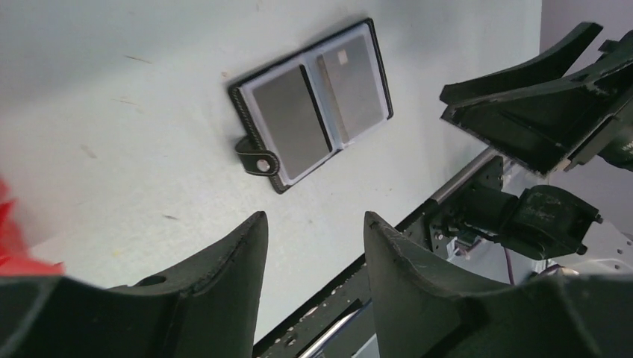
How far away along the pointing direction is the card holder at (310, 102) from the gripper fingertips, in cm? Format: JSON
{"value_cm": 14.7}

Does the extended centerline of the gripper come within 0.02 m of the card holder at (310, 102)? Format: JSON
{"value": false}

